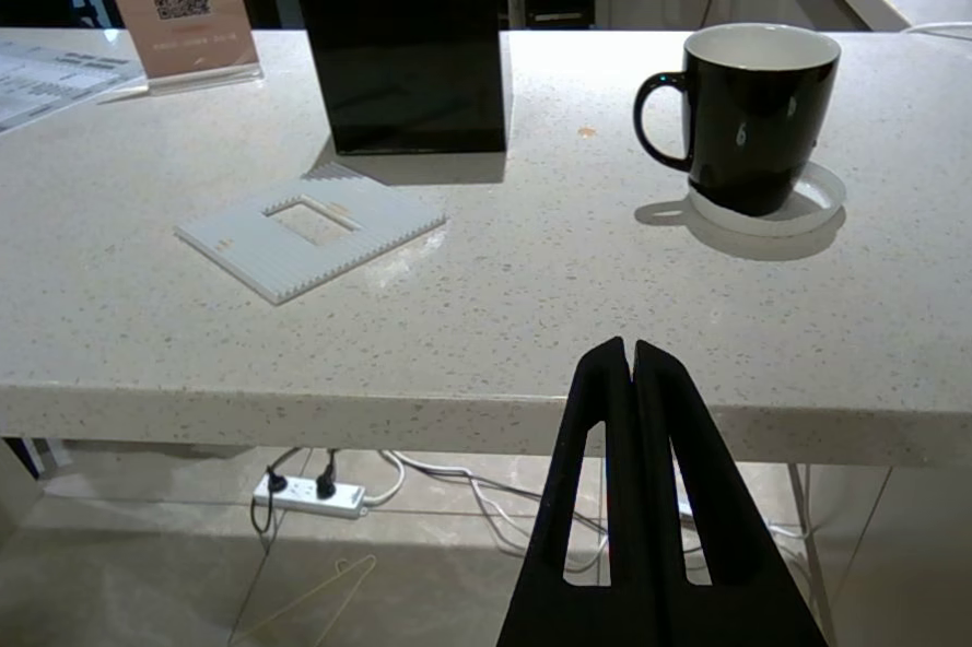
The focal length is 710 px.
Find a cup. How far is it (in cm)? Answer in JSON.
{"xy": [754, 116], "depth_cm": 41.7}
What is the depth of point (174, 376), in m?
0.360
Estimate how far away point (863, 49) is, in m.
0.727
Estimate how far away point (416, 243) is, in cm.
45.5
